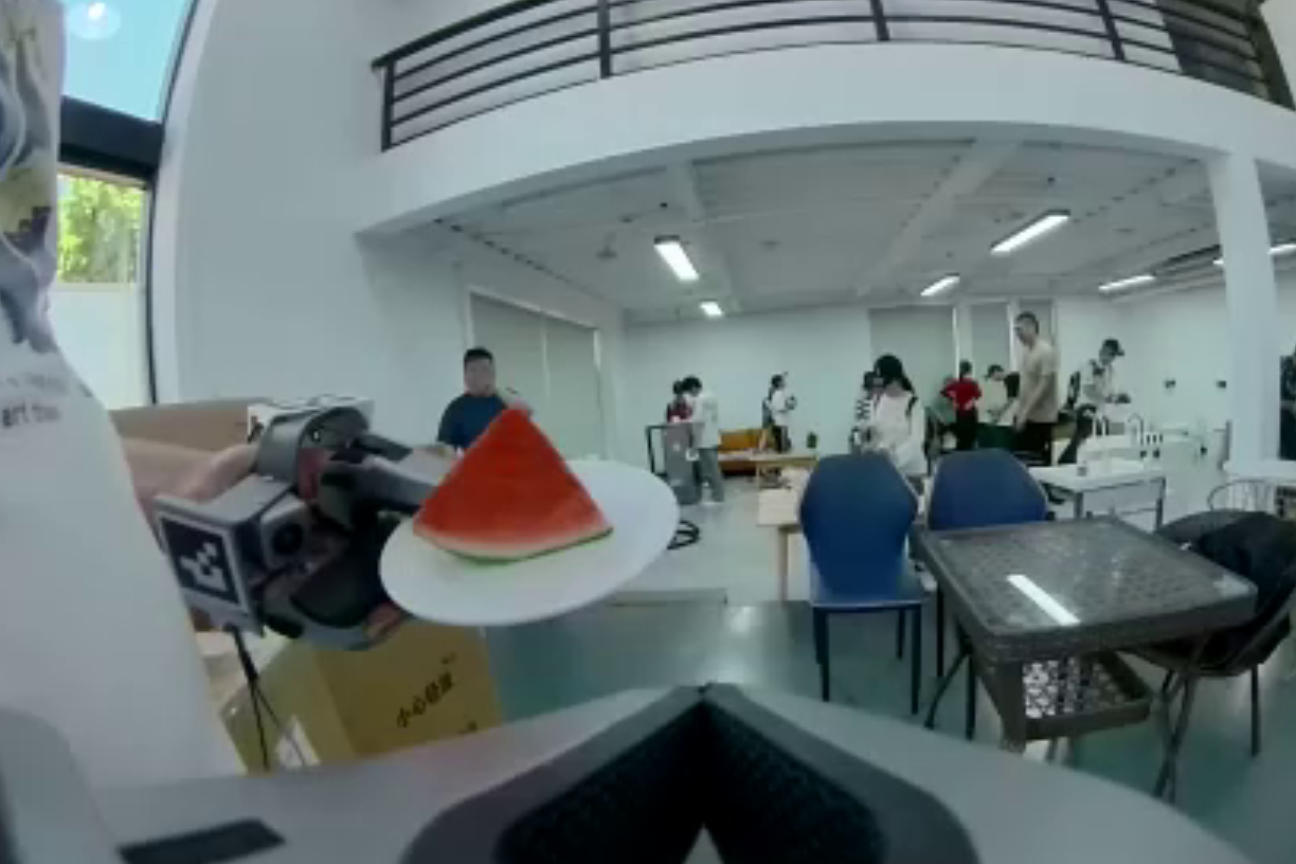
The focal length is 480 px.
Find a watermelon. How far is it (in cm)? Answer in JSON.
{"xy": [509, 493], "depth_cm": 21.8}
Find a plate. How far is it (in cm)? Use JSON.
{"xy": [608, 567], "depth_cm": 21.3}
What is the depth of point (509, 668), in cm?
199.9
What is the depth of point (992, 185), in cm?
318.6
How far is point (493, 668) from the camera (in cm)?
199.6
